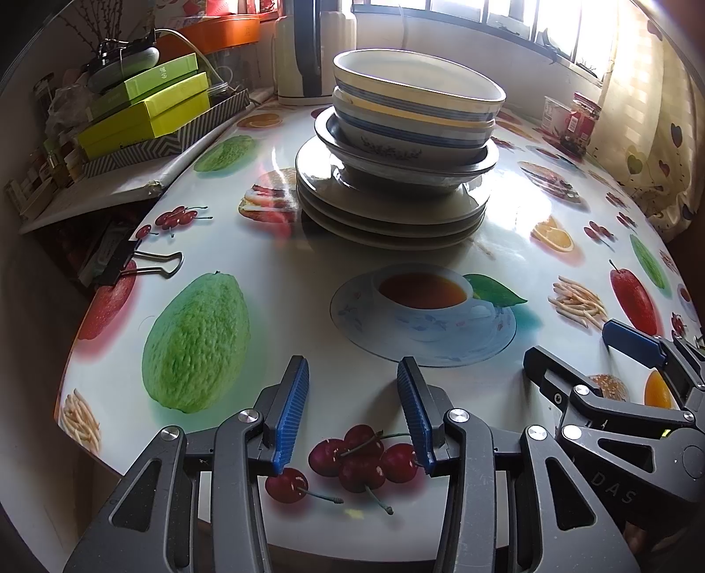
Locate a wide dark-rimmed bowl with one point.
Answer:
[406, 163]

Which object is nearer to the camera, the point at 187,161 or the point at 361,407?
the point at 361,407

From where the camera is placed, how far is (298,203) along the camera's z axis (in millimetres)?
203

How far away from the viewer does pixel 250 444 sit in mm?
69

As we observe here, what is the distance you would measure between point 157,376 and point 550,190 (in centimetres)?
40.5

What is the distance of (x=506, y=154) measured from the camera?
283 millimetres

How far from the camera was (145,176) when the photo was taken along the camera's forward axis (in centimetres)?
26.3

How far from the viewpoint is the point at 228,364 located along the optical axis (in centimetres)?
12.9

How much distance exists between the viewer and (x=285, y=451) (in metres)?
0.075

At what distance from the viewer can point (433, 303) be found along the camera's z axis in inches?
5.94

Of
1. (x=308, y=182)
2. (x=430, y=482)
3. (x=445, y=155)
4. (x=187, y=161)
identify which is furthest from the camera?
(x=187, y=161)

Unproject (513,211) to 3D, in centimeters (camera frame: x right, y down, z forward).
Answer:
(14.8, -7.6, 20.5)

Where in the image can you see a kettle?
[309, 49]

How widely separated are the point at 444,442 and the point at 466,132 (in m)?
0.144

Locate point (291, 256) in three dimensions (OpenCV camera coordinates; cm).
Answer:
(-3.8, -2.5, 17.0)

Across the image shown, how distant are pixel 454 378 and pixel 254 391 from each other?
0.328 feet

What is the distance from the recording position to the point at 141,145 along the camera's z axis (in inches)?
10.63

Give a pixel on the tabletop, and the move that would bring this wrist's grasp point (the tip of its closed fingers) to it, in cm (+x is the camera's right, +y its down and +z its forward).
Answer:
(309, 282), offset (-2.4, -4.2, 2.8)

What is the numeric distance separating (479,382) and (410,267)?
8.1 cm

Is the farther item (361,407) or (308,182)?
(308,182)

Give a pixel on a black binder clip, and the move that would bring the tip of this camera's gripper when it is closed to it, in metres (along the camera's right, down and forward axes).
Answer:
(132, 265), offset (-0.180, -0.060, 0.040)
